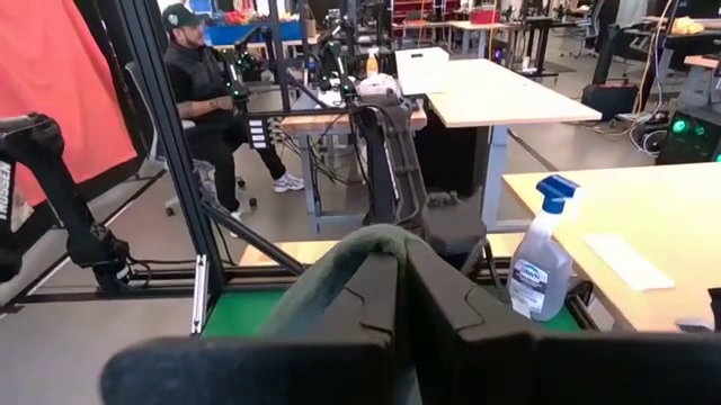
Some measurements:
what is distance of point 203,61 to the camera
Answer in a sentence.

That's 2.142 m.

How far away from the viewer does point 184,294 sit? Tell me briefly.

Close to 0.801 m.

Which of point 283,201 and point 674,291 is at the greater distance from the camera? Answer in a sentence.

It would be point 283,201.

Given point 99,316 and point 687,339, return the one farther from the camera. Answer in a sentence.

Point 99,316 is the farther one.

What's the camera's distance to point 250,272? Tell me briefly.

Somewhere near 0.856 m.

